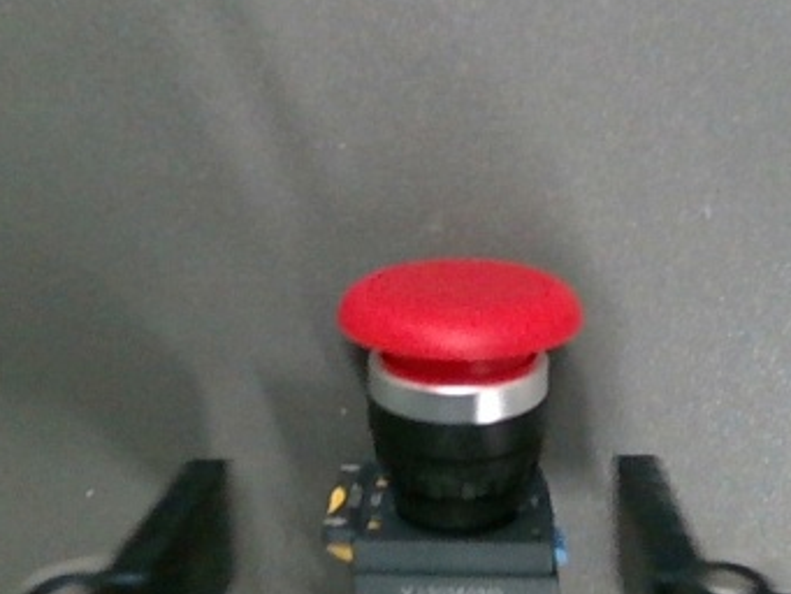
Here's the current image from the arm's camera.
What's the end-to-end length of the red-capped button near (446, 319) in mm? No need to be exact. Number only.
37
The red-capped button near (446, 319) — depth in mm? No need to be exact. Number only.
135
